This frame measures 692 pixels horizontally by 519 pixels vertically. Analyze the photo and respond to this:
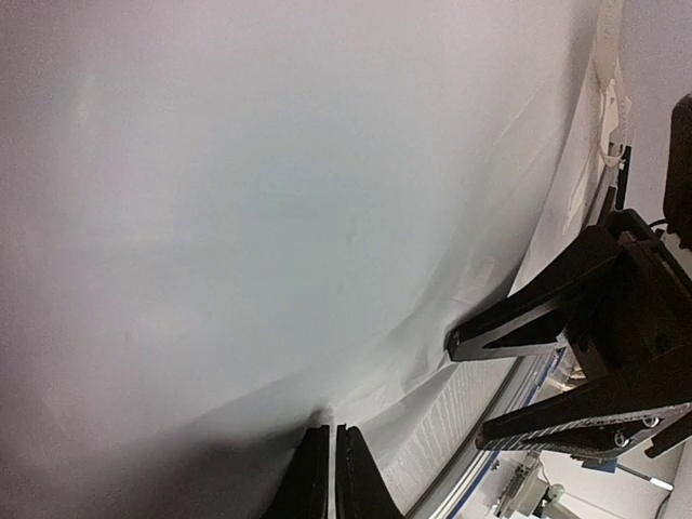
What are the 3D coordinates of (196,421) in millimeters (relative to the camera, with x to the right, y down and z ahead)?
(-29, 34, 66)

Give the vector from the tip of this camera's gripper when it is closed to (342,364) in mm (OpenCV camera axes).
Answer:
(1, -22, 1)

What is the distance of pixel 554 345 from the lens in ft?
0.511

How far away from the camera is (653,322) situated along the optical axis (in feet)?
0.336

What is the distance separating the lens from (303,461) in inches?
2.87

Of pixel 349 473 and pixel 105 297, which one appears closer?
pixel 105 297

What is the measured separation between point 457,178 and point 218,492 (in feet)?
0.371

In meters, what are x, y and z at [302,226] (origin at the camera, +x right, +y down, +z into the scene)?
(-0.007, -0.005, 0.072)

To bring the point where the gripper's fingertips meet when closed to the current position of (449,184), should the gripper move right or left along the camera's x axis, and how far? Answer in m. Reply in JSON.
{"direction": "right", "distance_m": 0.034}

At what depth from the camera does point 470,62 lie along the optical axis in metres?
0.101

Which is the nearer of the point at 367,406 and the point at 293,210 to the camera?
the point at 293,210

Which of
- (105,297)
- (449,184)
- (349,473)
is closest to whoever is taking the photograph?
(105,297)

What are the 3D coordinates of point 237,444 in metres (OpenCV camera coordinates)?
(-0.023, 0.045, 0.076)

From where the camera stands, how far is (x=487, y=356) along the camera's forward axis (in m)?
0.146

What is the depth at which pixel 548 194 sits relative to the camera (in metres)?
0.197

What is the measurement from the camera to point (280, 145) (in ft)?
0.205

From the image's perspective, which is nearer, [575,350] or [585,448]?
[585,448]

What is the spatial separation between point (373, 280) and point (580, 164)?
0.258 metres

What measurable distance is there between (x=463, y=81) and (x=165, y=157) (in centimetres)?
9.0

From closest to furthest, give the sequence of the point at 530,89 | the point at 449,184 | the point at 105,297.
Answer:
the point at 105,297, the point at 449,184, the point at 530,89

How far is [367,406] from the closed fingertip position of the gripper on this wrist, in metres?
0.019

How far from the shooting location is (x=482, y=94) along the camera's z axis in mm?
111

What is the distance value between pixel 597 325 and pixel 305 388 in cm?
14.4

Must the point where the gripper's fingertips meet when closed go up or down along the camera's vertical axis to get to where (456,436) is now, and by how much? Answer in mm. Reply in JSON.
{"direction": "down", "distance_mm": 62}

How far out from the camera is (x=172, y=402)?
6.1 cm

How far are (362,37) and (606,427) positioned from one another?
160 mm

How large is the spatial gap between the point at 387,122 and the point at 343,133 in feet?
0.049
